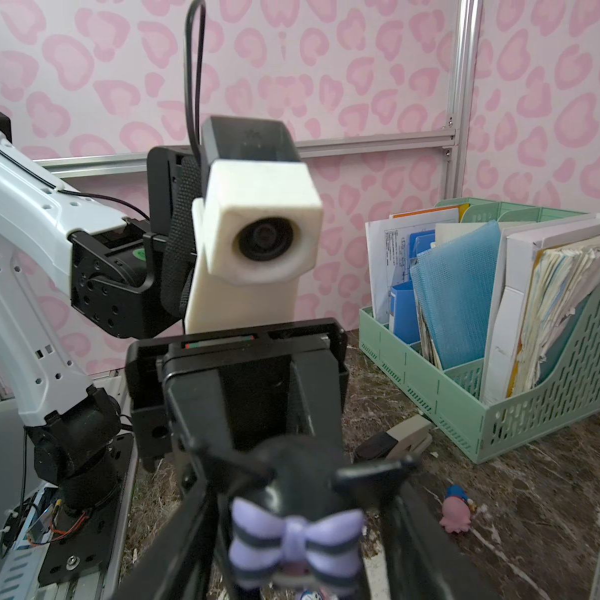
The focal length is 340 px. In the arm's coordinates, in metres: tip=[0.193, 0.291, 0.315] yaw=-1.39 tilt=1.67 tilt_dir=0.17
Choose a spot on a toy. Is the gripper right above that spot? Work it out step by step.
Toy: pixel (297, 519)
Going straight down, the gripper lands at: (300, 492)
Error right in the image ~ 0.000 m
Error up in the image ~ -0.016 m
Image right, in the arm's axes = (cos(yaw), sin(yaw)) = (cos(-1.39), sin(-1.39)) = (0.180, -0.984)
Image up, in the arm's axes = (-sin(yaw), cos(yaw)) = (0.984, 0.180)
Move = error right * image right + error up * image up = 0.000 * (0.180, -0.984) + (-0.016) * (0.984, 0.180) = (-0.016, -0.003) m
Goal = tip + move = (0.193, 0.291) + (-0.016, -0.003) = (0.177, 0.288) m
Length of the move = sqrt((-0.016)**2 + (-0.003)**2) = 0.016 m
Lined up (within 0.02 m)? 0.016 < 0.02, so yes
